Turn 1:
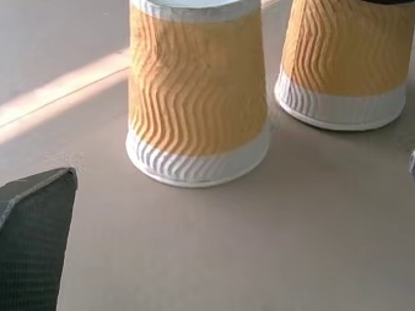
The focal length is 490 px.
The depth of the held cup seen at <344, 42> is 24.3 cm.
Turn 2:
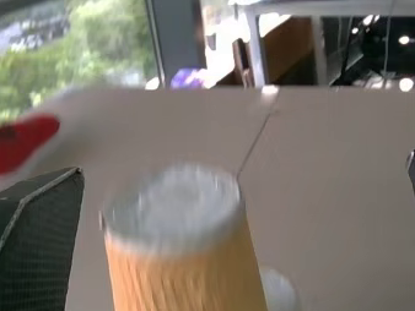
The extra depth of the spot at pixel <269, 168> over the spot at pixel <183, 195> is 34.1 cm.
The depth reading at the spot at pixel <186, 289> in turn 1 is 19.9 cm.
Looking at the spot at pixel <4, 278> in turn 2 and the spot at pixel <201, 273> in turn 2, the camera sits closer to the spot at pixel <4, 278> in turn 2.
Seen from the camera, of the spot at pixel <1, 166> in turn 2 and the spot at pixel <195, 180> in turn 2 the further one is the spot at pixel <1, 166> in turn 2.
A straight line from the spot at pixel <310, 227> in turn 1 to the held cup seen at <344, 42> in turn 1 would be 9.6 cm long.
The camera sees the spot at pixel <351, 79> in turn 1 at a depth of 25.4 cm.
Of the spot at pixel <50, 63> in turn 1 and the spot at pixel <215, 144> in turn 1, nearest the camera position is the spot at pixel <215, 144> in turn 1.
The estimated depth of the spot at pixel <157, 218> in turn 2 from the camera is 17.1 cm.
